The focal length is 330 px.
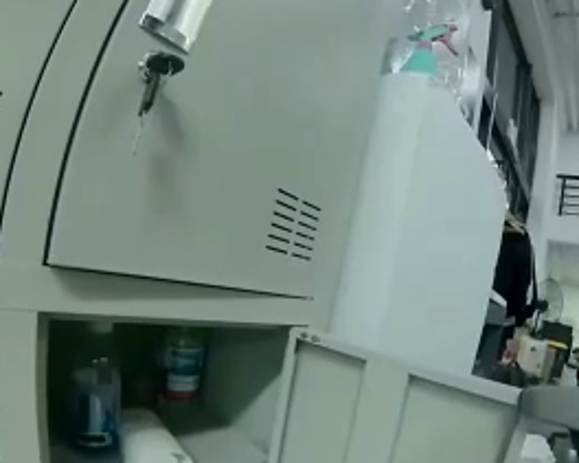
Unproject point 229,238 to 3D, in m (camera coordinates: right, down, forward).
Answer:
(-0.052, 0.005, 0.297)

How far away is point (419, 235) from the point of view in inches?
17.15

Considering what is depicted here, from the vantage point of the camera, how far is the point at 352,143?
0.41 metres

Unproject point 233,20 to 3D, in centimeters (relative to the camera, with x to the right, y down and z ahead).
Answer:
(-5.2, -18.3, 28.3)

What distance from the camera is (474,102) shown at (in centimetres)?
197.5

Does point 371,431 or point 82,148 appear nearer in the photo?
point 82,148

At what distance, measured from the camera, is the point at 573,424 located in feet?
0.47

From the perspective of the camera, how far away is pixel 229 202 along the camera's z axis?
294 millimetres

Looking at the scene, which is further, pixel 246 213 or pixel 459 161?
pixel 459 161

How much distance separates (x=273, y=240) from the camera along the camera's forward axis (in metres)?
0.33

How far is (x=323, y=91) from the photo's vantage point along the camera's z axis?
36.7 cm

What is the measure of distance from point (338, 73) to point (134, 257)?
0.29m

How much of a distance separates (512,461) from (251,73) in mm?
405

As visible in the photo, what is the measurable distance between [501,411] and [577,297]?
689.2 cm

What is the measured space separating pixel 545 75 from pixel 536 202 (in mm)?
2432

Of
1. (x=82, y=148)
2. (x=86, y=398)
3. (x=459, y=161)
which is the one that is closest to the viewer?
(x=82, y=148)

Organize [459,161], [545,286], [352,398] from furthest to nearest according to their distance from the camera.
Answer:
1. [545,286]
2. [459,161]
3. [352,398]

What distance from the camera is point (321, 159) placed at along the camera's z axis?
0.37 meters

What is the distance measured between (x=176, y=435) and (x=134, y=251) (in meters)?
0.36

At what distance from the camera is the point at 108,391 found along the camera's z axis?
369 mm

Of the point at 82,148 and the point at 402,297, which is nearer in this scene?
the point at 82,148

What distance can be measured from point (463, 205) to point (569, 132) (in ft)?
26.84

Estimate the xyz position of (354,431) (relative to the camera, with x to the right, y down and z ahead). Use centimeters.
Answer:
(6.2, 20.4, 29.5)
